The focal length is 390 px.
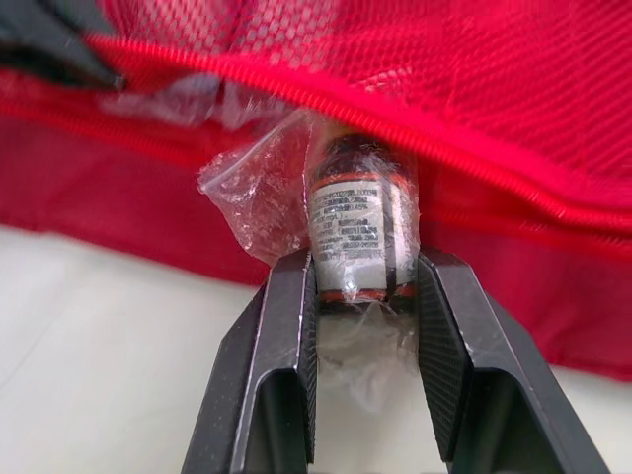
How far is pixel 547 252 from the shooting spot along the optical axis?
0.304ft

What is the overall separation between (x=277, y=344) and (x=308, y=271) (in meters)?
0.020

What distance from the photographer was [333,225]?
0.268 feet

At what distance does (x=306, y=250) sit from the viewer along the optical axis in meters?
0.088

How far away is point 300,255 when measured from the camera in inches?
3.35

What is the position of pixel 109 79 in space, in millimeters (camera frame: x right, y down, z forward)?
(-50, -37, 92)

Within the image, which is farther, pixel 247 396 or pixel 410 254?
pixel 410 254

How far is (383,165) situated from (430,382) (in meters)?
0.046

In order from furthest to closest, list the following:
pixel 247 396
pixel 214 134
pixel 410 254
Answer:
pixel 214 134
pixel 410 254
pixel 247 396

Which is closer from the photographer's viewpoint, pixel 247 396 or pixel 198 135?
pixel 247 396

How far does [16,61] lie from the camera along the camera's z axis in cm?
9.8

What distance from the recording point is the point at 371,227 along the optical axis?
0.080 metres

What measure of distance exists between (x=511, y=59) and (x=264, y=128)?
0.076 m

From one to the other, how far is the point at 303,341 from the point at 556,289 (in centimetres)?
7.0

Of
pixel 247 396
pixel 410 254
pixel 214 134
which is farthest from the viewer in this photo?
pixel 214 134

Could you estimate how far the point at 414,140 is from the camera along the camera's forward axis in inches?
3.51

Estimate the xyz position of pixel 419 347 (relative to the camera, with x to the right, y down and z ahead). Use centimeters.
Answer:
(2.1, 2.3, 8.1)

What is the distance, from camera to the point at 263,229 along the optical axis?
0.330 feet

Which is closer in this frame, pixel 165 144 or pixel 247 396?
pixel 247 396

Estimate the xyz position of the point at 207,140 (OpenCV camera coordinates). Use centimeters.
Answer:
(-3.4, -2.9, 11.8)

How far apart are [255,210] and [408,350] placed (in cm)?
5.1

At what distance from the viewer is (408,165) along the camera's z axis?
0.089 metres
